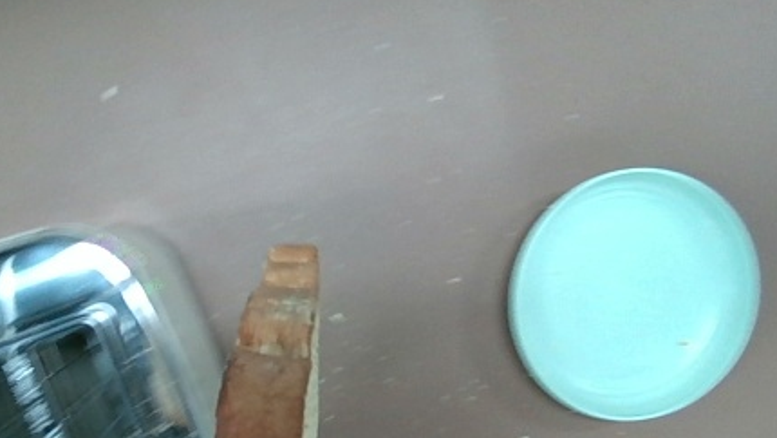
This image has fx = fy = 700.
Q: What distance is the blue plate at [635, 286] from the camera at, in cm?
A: 56.2cm
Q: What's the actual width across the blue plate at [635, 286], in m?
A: 0.201m
